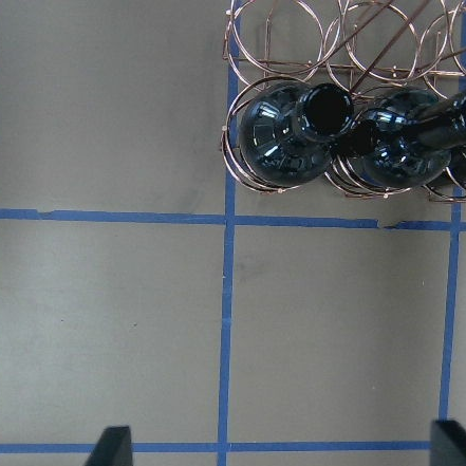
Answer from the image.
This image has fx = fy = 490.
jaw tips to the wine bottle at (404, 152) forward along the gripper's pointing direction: 0.17 meters.
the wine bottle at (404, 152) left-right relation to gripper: Right.
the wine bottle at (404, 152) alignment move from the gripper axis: Right 0.09 meters, then up 0.11 meters.
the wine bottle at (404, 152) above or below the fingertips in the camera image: Above.
